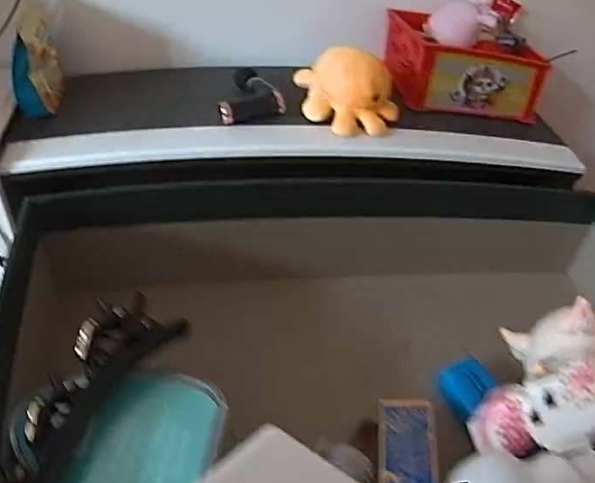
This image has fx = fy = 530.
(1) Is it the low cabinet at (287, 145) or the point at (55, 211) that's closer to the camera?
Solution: The point at (55, 211).
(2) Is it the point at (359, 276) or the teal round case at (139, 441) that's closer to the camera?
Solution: The teal round case at (139, 441).
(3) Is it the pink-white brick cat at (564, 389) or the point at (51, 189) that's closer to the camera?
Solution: The pink-white brick cat at (564, 389).
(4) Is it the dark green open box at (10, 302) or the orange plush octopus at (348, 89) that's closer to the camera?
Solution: The dark green open box.
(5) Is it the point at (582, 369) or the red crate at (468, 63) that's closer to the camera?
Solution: The point at (582, 369).
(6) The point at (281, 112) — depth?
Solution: It's about 99.0 centimetres away.
